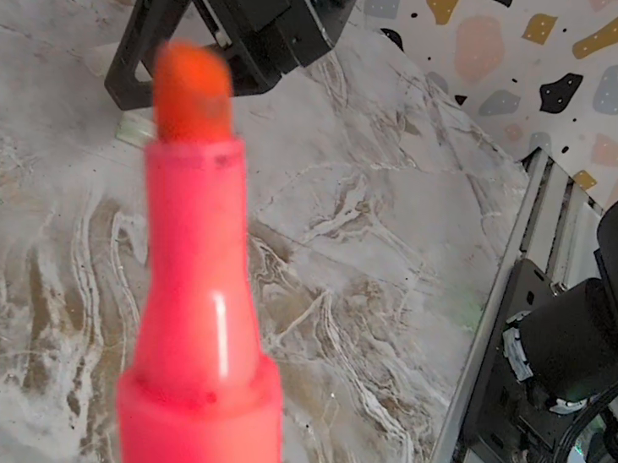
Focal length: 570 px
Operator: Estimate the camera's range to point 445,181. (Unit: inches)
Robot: Approximately 20.4 inches.
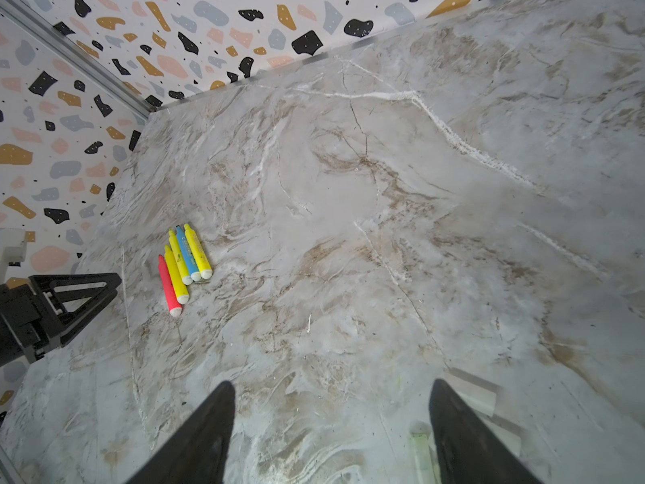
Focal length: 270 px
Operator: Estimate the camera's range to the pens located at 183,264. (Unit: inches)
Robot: Approximately 16.6 inches.
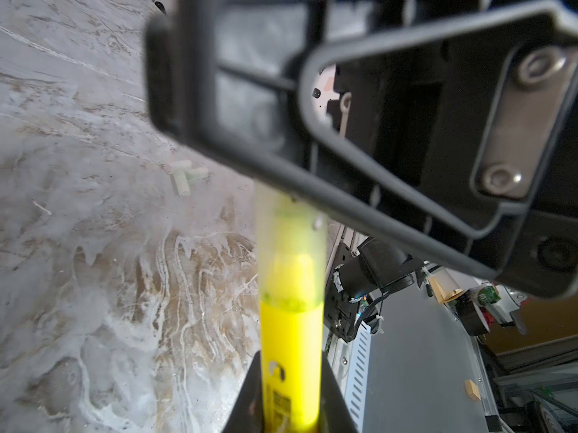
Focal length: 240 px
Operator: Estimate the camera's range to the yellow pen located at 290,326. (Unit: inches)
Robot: Approximately 2.2 inches.
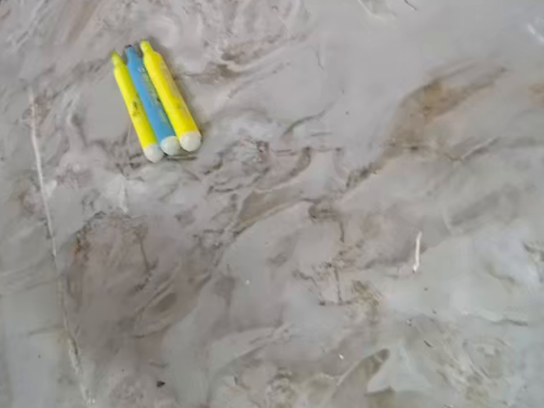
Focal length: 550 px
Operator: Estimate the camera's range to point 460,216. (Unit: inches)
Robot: Approximately 10.5 inches.
